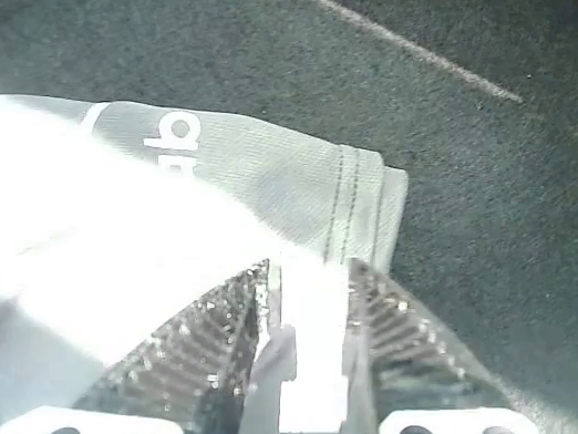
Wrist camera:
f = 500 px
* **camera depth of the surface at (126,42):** 21.0 cm
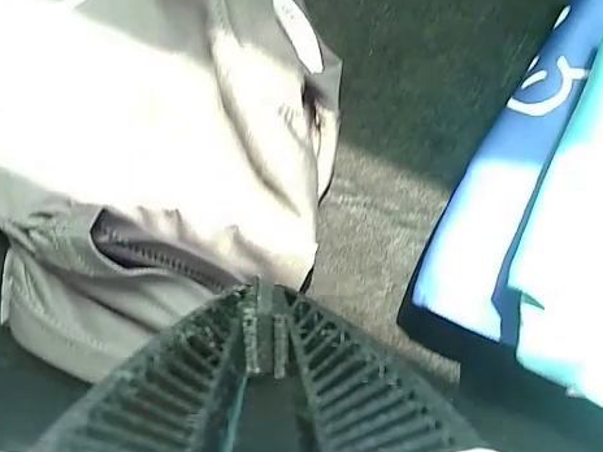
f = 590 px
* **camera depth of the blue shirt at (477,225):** 24.7 cm
